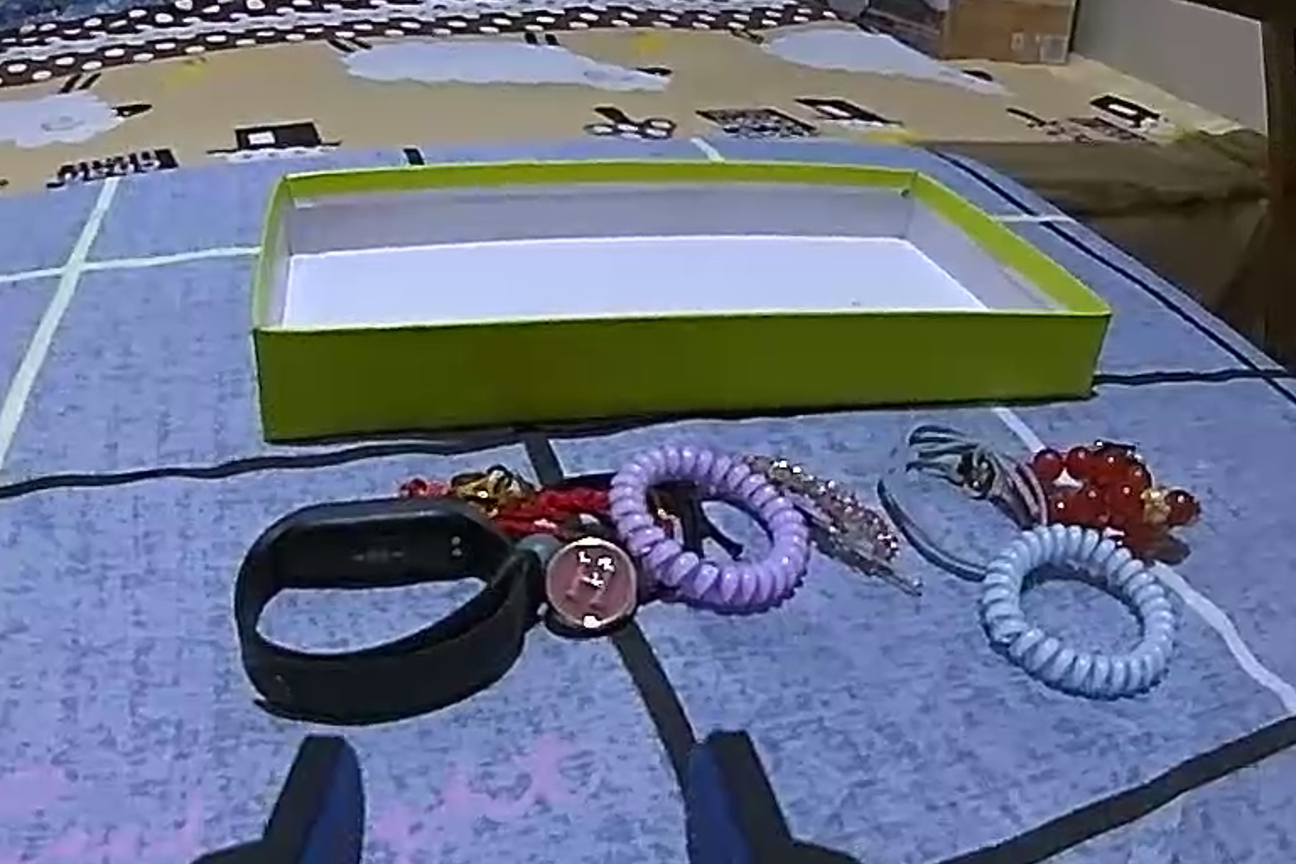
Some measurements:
To sit in the horizontal centre of the image, should the black wristband move right or left?
right

Is the black wristband too wide relative to a 15 cm gripper opening? Yes or no?
no

